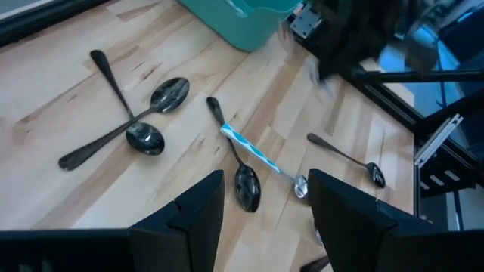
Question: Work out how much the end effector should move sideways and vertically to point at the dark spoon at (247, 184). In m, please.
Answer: 0.006 left, 0.131 down

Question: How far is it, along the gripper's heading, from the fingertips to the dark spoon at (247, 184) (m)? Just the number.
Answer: 0.219

